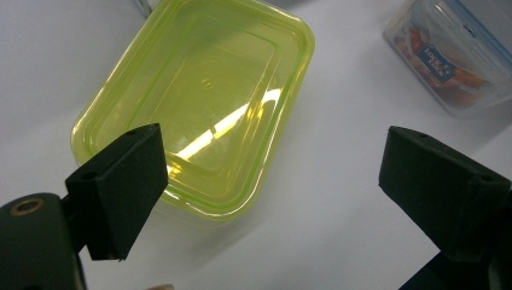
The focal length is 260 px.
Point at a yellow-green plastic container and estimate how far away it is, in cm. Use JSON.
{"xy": [199, 103], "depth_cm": 20.6}
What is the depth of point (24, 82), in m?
0.197
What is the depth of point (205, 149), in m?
0.190
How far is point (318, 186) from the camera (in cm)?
20.2
